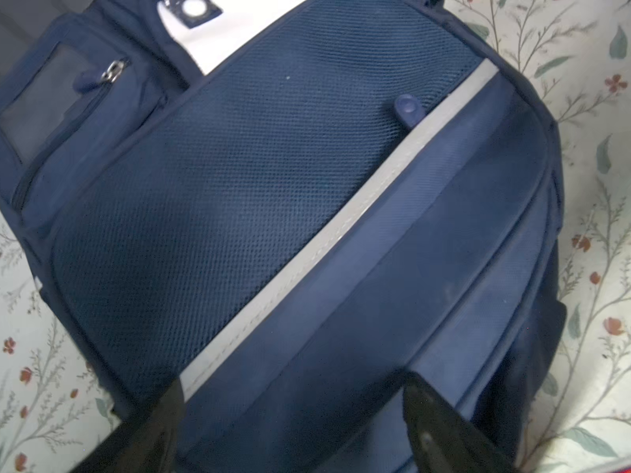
### Please report the distance between the lens and the surface at <333, 58>. (Unit: meters) Tell me briefly.
0.141 metres from the camera.

### depth check: the surface at <14, 114> vs the surface at <182, 221>, which is farther
Tell me briefly.
the surface at <14, 114>

### Find the difference in distance from the camera, the surface at <561, 418> versus the surface at <38, 165>. (Unit: meters) Tell me briefly.
It's 0.056 metres farther away.

### Range to the surface at <402, 239> in meters? Tell me briefly.
I'd estimate 0.117 metres.

### the depth at the surface at <116, 263> in meters? Tell me briefly.
It's about 0.107 metres away.

### In three-dimensional space, how far apart are the surface at <333, 58> and the surface at <561, 418> in meters? Tell me briefly.
Straight line: 0.269 metres.

